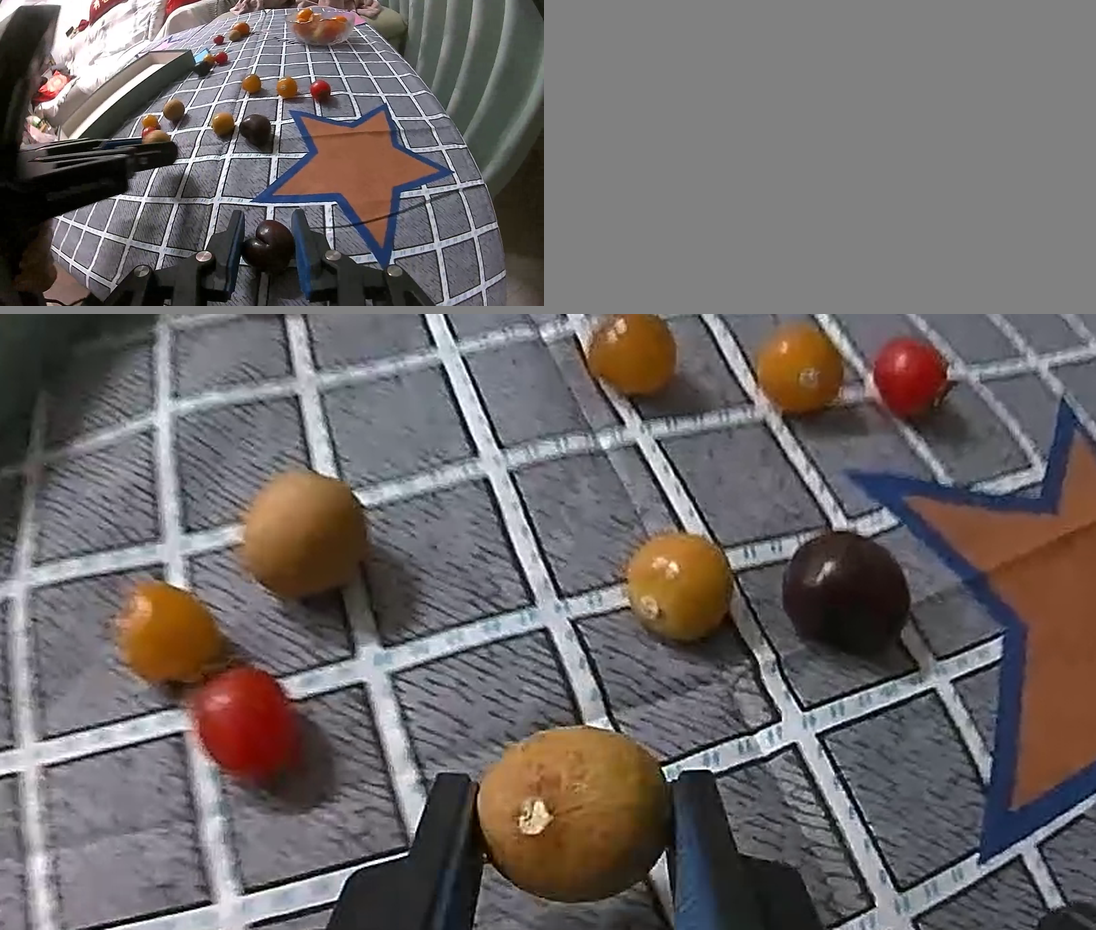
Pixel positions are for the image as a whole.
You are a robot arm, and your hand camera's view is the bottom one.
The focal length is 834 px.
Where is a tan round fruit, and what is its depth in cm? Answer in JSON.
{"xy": [575, 812], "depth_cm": 10.6}
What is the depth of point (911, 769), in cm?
16.4
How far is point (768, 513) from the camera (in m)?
0.20
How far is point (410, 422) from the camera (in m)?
0.20
